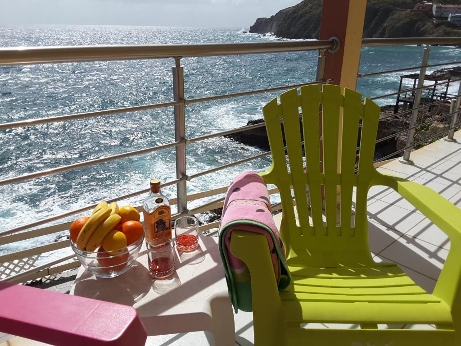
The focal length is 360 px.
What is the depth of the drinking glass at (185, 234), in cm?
120.5
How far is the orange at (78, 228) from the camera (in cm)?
99.5
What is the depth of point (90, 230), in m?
0.954
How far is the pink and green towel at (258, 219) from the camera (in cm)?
93.1
